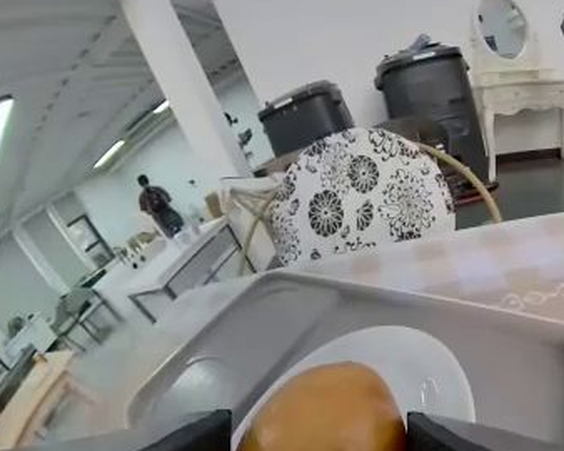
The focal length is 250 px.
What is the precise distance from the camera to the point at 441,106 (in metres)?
1.316

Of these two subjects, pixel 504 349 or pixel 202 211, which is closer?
pixel 504 349

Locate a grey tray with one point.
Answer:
(548, 369)

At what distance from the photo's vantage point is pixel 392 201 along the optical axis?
50.2cm

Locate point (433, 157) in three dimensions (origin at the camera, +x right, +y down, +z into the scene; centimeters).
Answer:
(28.9, -14.5, 45.5)

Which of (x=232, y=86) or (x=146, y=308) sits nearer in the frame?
(x=146, y=308)

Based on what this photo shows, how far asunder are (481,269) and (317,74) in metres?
2.328

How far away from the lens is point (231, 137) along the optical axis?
1.781 metres

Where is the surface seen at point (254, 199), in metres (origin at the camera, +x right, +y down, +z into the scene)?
(-0.128, -0.122, 1.206)

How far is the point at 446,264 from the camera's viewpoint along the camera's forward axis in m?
0.210

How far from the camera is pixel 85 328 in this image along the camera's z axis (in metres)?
3.037

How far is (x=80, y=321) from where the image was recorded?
9.791ft

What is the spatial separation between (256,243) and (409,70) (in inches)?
59.21

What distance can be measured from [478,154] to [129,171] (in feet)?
19.463

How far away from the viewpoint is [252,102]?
456.4 centimetres

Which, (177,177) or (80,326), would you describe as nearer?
(80,326)

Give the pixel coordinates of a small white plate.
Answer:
[453,369]

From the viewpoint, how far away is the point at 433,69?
4.089ft

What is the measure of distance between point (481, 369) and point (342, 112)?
180.8cm
